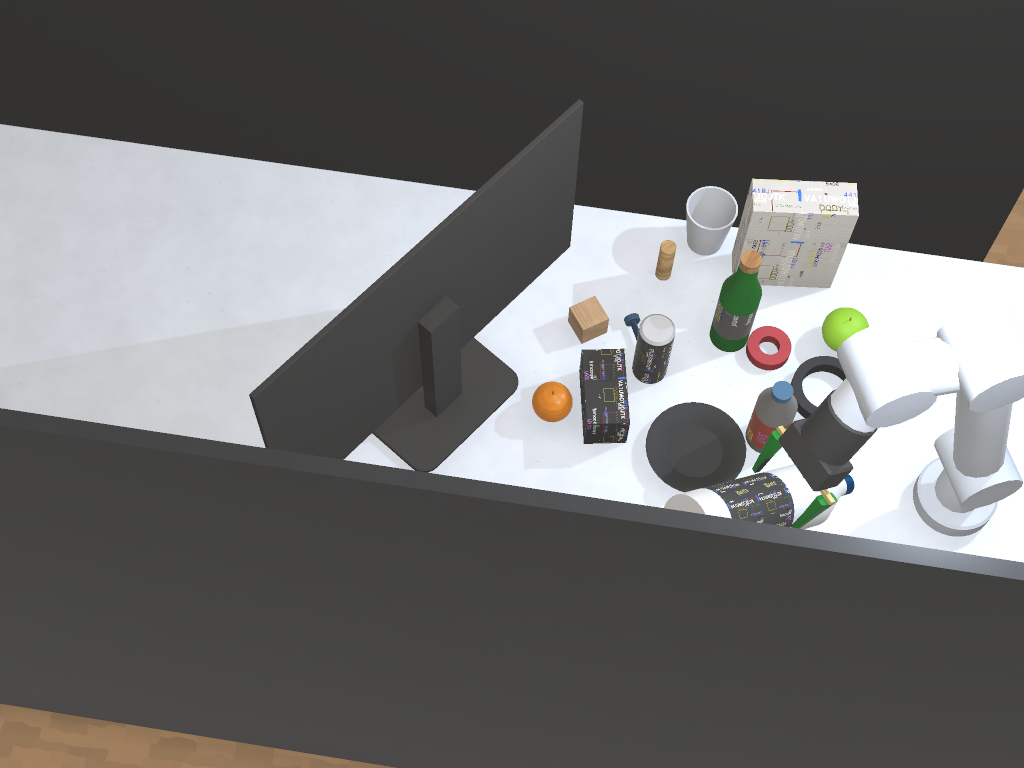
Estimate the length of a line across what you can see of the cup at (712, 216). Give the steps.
Real size ≈ 10.5 cm
Edge pixels: (712, 186), (712, 253)
Size in the image = 253 − 186 = 67 px
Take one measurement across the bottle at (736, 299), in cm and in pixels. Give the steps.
Real size ≈ 6.0 cm
Edge pixels: (719, 295), (758, 306)
Size in the image = √((758 − 719)² + (306 − 295)²) = 41 px
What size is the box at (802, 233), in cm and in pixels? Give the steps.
Real size ≈ 16.5 cm
Edge pixels: (738, 231), (850, 235)
Size in the image = √((850 − 738)² + (235 − 231)²) = 112 px
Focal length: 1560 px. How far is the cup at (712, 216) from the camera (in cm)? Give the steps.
Depth = focal length × real size ÷ size in the image = 1560 × 10.5 ÷ 67 = 244.5 cm
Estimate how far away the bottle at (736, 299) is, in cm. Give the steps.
Depth = focal length × real size ÷ size in the image = 1560 × 6.0 ÷ 41 = 228.3 cm
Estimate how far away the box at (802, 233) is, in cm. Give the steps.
Depth = focal length × real size ÷ size in the image = 1560 × 16.5 ÷ 112 = 229.8 cm
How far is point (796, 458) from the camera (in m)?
1.997
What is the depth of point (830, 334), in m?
2.374
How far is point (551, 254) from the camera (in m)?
2.355
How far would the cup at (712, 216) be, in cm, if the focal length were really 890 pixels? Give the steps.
Depth = focal length × real size ÷ size in the image = 890 × 10.5 ÷ 67 = 139.5 cm
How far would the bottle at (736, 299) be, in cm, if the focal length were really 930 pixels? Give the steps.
Depth = focal length × real size ÷ size in the image = 930 × 6.0 ÷ 41 = 136.1 cm
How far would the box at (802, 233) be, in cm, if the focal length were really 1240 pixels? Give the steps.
Depth = focal length × real size ÷ size in the image = 1240 × 16.5 ÷ 112 = 182.7 cm
